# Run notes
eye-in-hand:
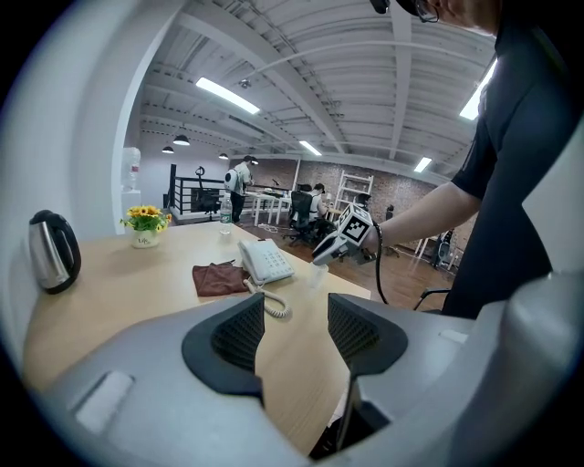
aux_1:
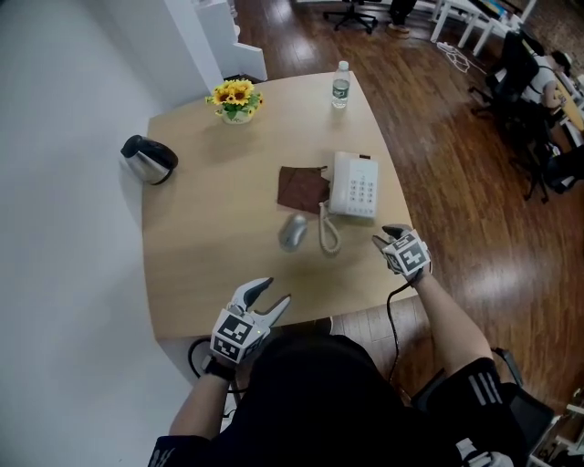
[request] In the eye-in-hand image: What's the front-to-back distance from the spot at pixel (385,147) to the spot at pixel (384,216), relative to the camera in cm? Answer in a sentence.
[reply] Along the optical axis, the spot at pixel (384,216) lies beyond the spot at pixel (385,147) by 121 centimeters.
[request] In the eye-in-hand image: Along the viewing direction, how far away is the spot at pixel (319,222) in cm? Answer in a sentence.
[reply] The z-distance from the camera to the spot at pixel (319,222) is 272 centimeters.
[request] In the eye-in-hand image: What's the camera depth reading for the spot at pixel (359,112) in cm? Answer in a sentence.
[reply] From the lens, the spot at pixel (359,112) is about 219 centimeters away.
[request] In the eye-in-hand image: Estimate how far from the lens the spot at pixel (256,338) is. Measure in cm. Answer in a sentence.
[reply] From where the picture was taken, the spot at pixel (256,338) is about 8 centimeters away.
